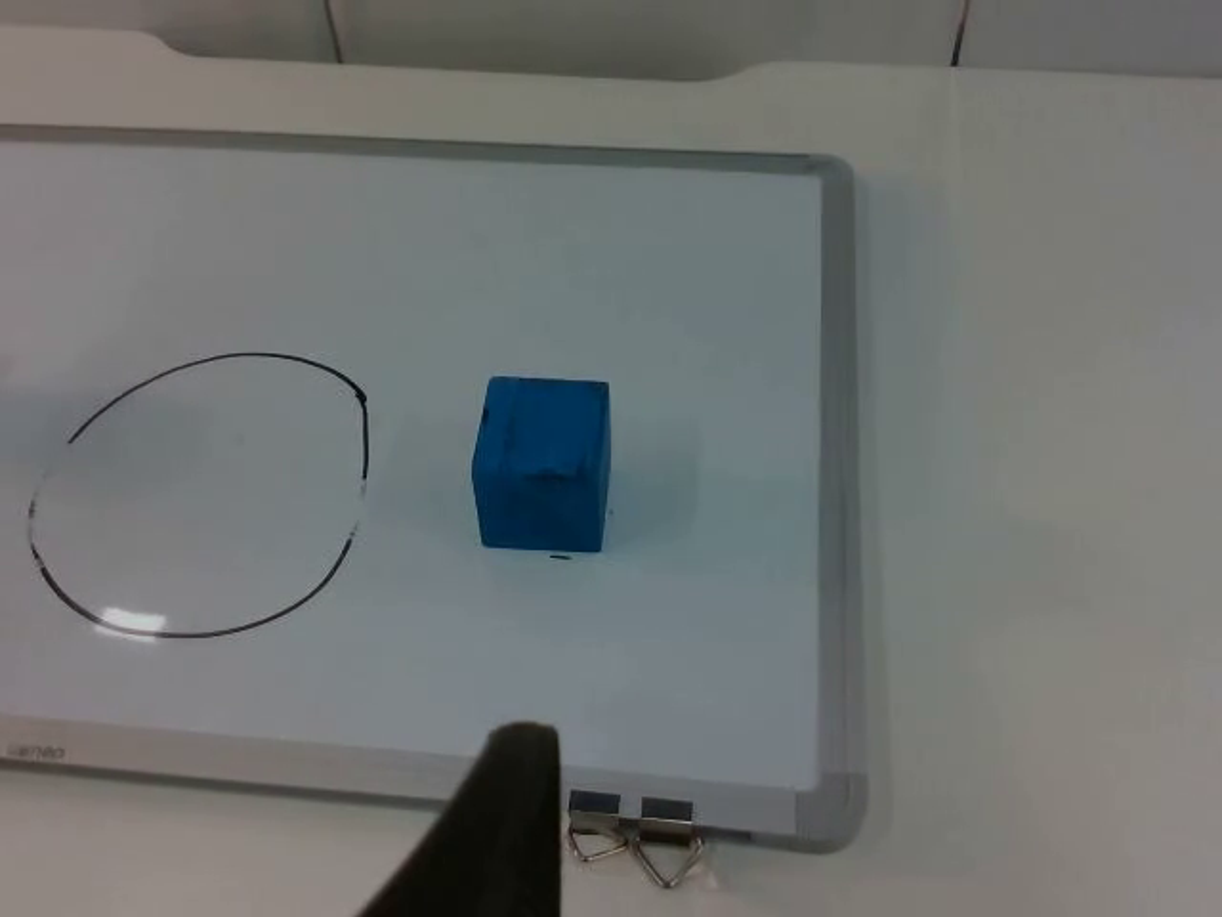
Operator: How many mm is the black hand-drawn circle from the camera along each axis? The axes are x right, y down, z forward; give signed x, y, z.
Robot: -204, 51, 467
